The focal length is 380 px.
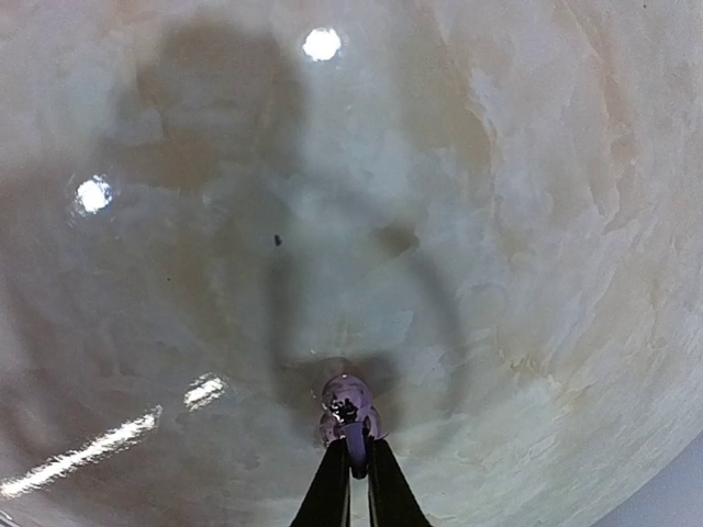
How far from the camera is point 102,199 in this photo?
6.8 centimetres

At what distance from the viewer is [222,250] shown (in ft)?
0.262

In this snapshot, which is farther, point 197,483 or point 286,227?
point 197,483

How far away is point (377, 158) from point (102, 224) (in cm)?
6.3

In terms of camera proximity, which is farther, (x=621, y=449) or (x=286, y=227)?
(x=621, y=449)

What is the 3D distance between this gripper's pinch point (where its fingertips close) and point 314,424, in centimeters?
2.1

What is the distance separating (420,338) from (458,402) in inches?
1.46

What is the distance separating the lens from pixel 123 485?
0.108m

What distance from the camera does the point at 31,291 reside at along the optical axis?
71 mm

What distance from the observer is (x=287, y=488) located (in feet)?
0.407

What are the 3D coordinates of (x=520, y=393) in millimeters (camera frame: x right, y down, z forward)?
(64, 51, 129)

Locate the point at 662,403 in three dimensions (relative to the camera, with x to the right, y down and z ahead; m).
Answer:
(0.227, 0.103, 0.195)

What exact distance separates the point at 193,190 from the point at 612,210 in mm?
121

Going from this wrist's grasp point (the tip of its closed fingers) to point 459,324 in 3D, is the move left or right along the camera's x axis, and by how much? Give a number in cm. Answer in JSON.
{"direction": "right", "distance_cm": 3.0}

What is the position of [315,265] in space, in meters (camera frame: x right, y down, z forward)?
(-0.009, 0.001, 0.086)

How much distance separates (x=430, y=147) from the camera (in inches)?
3.15

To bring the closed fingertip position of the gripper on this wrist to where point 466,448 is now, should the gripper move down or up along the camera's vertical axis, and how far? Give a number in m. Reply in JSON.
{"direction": "down", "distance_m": 0.025}

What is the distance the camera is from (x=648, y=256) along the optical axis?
11.6 centimetres

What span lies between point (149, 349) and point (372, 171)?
7.2 cm

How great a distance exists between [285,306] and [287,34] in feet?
0.201

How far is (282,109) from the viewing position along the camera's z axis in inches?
2.75

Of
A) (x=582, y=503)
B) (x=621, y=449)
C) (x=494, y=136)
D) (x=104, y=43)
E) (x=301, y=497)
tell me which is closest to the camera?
(x=104, y=43)

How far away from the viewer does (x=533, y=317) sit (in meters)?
0.112

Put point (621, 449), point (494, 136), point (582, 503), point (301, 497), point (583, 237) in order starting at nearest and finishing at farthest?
point (494, 136) → point (583, 237) → point (301, 497) → point (621, 449) → point (582, 503)

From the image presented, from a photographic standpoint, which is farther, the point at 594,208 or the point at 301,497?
the point at 301,497

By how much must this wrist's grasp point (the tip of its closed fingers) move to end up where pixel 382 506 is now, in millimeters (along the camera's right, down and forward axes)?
(4, -6, -32)
